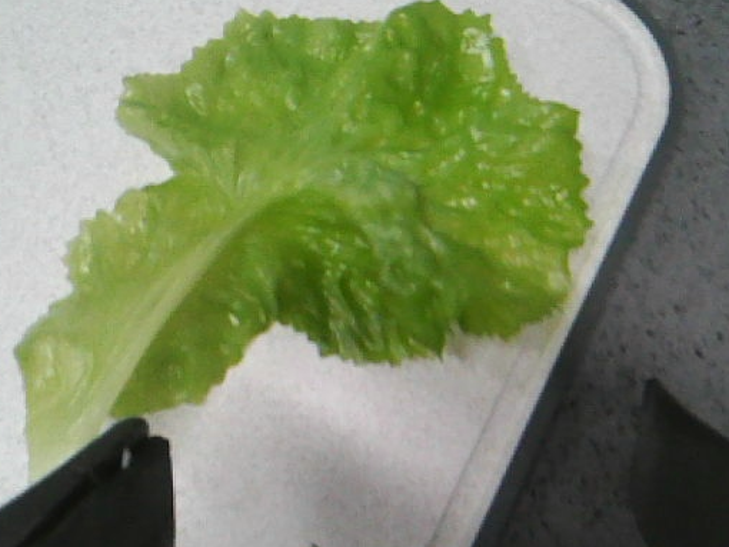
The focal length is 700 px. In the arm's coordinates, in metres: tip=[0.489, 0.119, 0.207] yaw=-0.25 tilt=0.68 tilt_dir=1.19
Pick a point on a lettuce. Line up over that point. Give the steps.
Lettuce: at (372, 194)
Where the gripper would land: (372, 480)
Gap right in the picture ≈ -0.001 m
Gap up in the picture ≈ 0.070 m
Picture right, in the arm's axes = (cos(yaw), sin(yaw)) = (cos(-0.25), sin(-0.25)) = (0.969, -0.247)
Picture up, in the arm's axes = (-sin(yaw), cos(yaw)) = (0.247, 0.969)
Move = gap right × picture right + gap up × picture up = -0.001 × (0.969, -0.247) + 0.070 × (0.247, 0.969) = (0.016, 0.068) m
Goal = tip + move = (0.489, 0.119) + (0.016, 0.068) = (0.505, 0.187) m
Distance to move = √(0.016² + 0.068²) = 0.070 m
Lined up before moving (within 0.02 m)? 0.070 ≥ 0.02, so no
